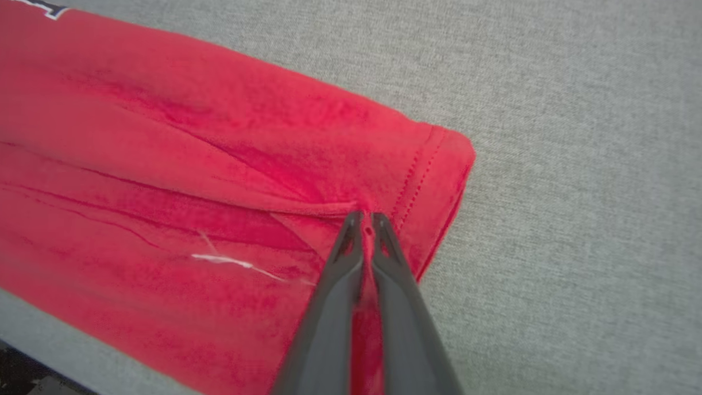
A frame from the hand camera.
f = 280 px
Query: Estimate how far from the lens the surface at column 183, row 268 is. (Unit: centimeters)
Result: 12.1 cm
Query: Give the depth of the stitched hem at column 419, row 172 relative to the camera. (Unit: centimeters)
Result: 10.6 cm
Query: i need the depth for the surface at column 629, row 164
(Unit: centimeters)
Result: 11.5 cm
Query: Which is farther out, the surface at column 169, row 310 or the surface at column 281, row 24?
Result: The surface at column 281, row 24
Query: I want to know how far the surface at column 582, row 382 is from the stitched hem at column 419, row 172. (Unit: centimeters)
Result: 10.3 cm
